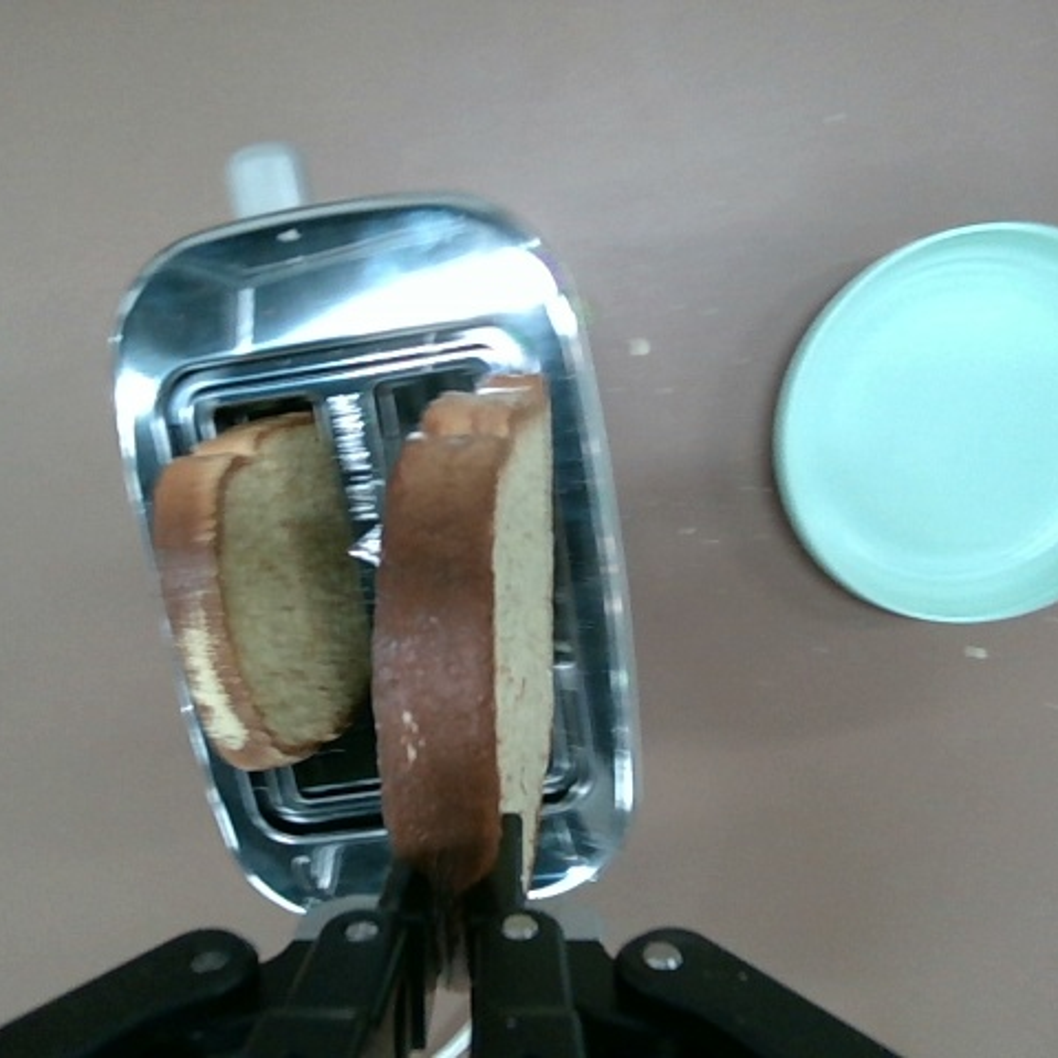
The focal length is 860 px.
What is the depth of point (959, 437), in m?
0.444
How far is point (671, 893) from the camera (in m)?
0.514
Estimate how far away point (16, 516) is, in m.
0.471
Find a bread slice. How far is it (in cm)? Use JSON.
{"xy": [258, 585], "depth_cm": 25.4}
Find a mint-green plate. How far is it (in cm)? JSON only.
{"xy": [984, 417], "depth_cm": 44.2}
